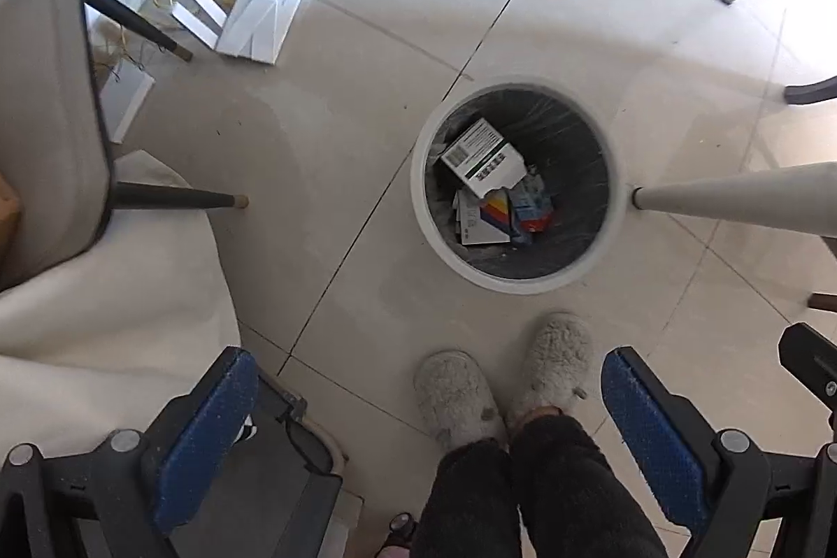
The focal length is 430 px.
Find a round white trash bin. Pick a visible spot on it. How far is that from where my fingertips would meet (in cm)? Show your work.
Where the fingertips would meet: pixel (425, 339), depth ≈ 13.1 cm
Round white trash bin: pixel (612, 199), depth ≈ 47.9 cm
Forward = object depth - fingertip depth = 47.9 - 13.1 = 34.8 cm
Right of the fingertips ≈ 22.2 cm
Down from the fingertips ≈ -6.8 cm
Total distance = √(forward² + right² + down²) = √(34.8² + 22.2² + (-6.8)²) = 41.8 cm
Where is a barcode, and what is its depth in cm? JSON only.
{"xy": [459, 156], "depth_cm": 54.5}
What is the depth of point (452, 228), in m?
0.63
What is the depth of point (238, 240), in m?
0.74
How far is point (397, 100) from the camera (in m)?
0.74
